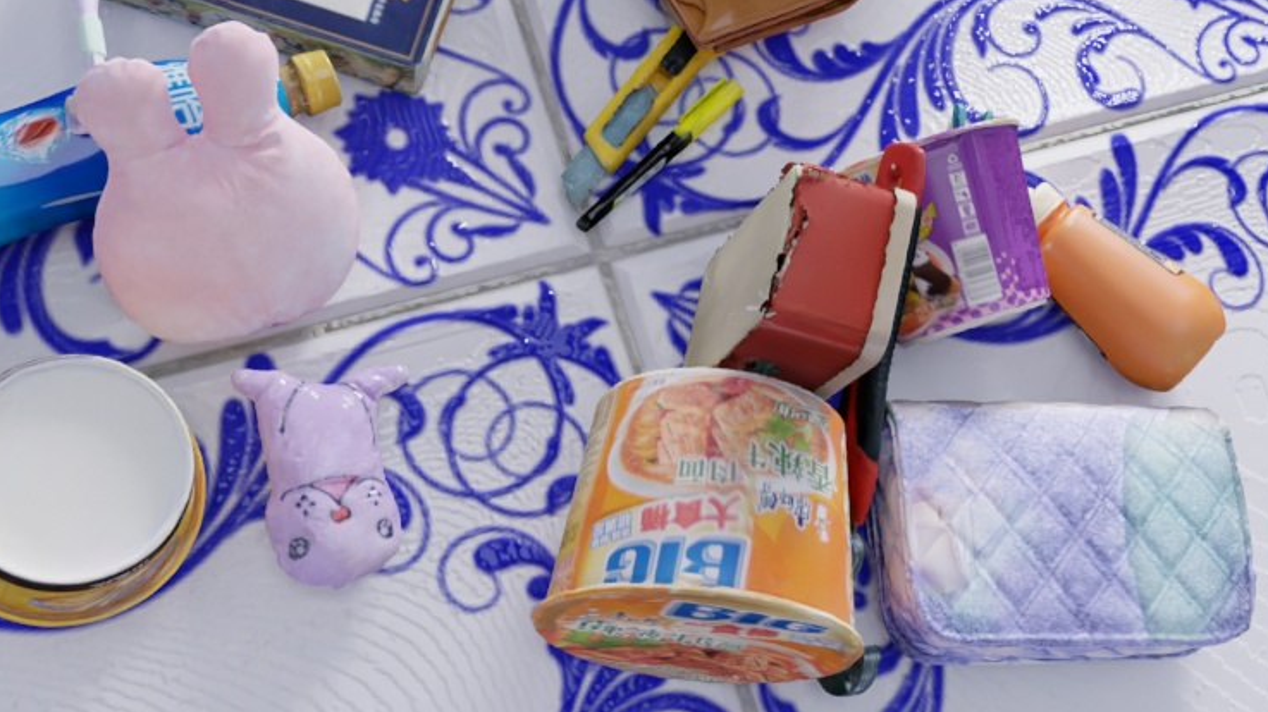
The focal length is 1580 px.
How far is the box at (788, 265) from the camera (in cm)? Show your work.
Edge pixels: (831, 170), (780, 380)
Actual size ~ 10.4 cm
Size in pixels = sqrt((831 - 780)**2 + (380 - 170)**2) = 216 px
Depth = focal length * actual size / size in pixels = 1580 * 10.4 / 216 = 76.1 cm
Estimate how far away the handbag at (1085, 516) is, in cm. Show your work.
Edge pixels: (874, 531), (1250, 531)
Actual size ~ 19.3 cm
Size in pixels = 1250 - 874 = 376 px
Depth = focal length * actual size / size in pixels = 1580 * 19.3 / 376 = 81.1 cm
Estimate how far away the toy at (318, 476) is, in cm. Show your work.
Edge pixels: (318, 382), (318, 586)
Actual size ~ 9.6 cm
Size in pixels = 586 - 382 = 204 px
Depth = focal length * actual size / size in pixels = 1580 * 9.6 / 204 = 74.4 cm
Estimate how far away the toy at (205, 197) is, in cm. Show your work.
Edge pixels: (201, 32), (297, 319)
Actual size ~ 14.0 cm
Size in pixels = sqrt((297 - 201)**2 + (319 - 32)**2) = 303 px
Depth = focal length * actual size / size in pixels = 1580 * 14.0 / 303 = 73.0 cm
